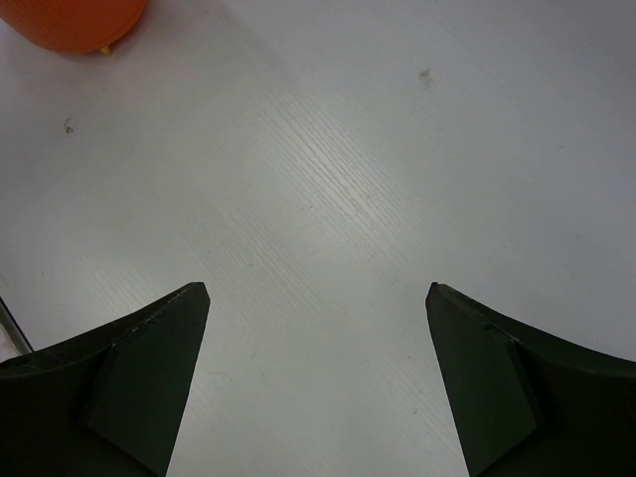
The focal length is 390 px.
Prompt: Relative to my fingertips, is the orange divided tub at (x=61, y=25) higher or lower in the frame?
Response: higher

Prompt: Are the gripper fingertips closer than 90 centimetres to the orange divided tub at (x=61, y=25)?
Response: yep

